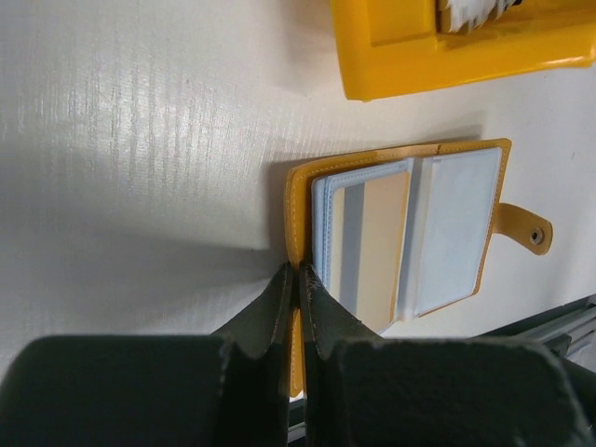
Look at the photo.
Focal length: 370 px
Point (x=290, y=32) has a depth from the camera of 0.120 meters.
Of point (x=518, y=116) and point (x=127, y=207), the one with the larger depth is point (x=518, y=116).
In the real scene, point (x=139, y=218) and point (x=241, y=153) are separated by 0.039 meters, point to point.
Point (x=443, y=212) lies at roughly 0.196 meters from the camera.
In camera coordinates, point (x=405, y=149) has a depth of 0.170 meters.
